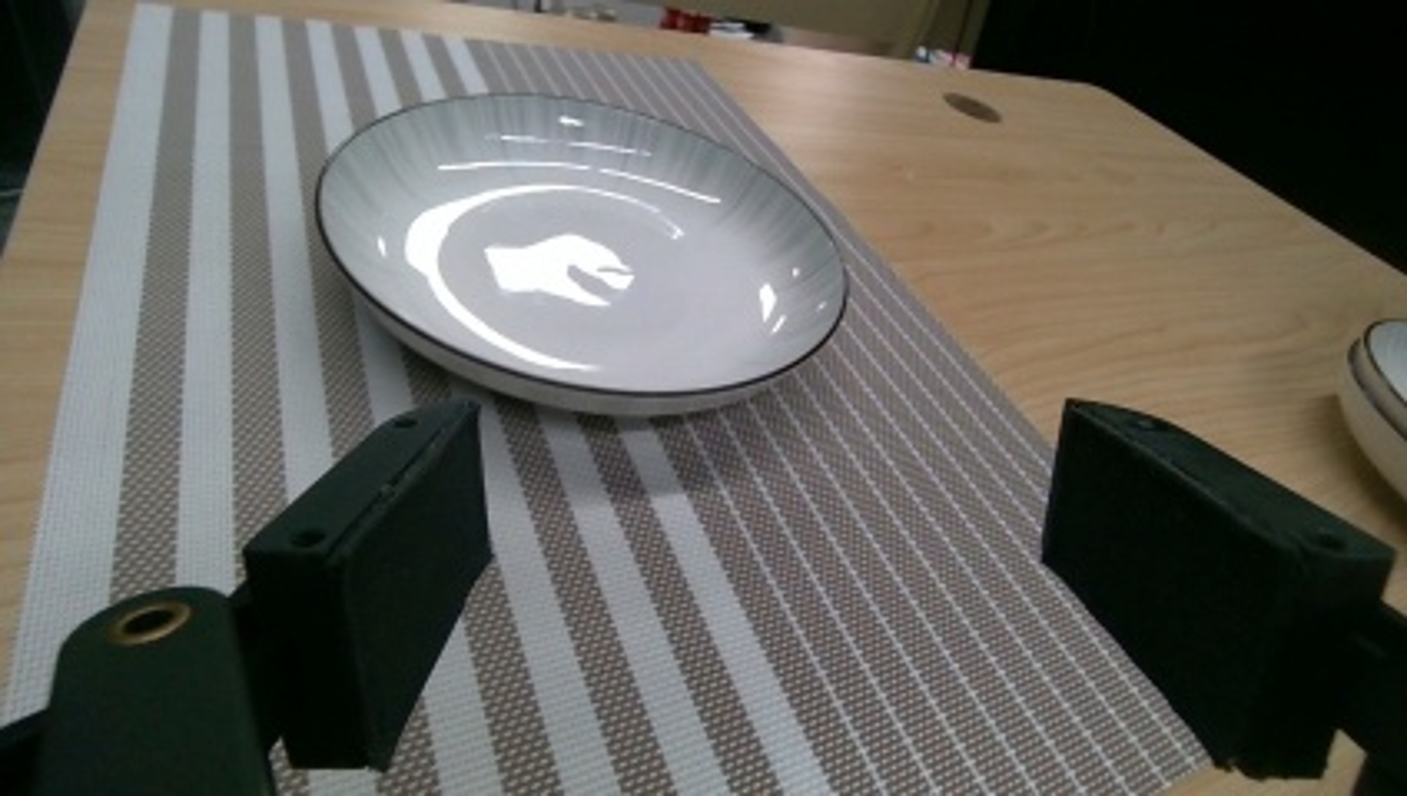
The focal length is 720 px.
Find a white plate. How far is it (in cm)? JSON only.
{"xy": [572, 250], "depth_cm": 27.7}
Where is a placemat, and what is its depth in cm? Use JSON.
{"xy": [768, 615], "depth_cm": 18.9}
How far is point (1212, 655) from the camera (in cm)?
6.9
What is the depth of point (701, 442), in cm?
22.7
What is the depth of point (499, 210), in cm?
28.1
